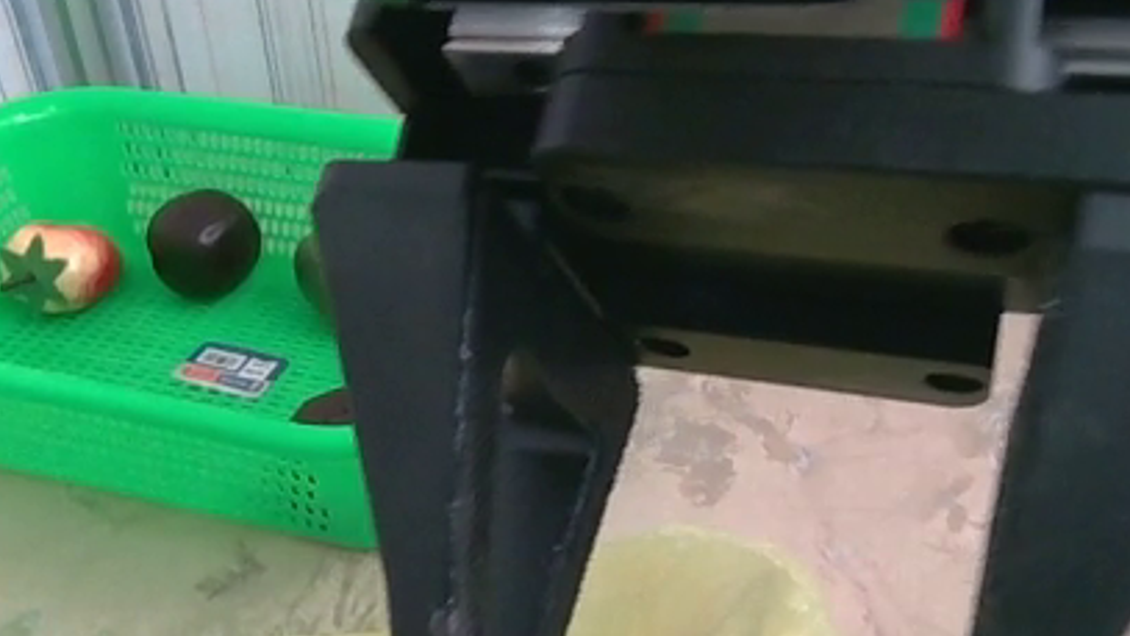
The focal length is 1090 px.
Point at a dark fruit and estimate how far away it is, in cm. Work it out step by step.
Location: (206, 243)
Opposite edges: (157, 268), (254, 219)
Apparent size = √((254 − 157)² + (268 − 219)²) = 109 px
True size ≈ 6.1 cm
Depth = focal length × true size / apparent size = 1090 × 6.1 / 109 = 61.0 cm
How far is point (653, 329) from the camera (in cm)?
13.7
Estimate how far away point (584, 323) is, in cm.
13.6
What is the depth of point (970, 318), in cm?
12.0
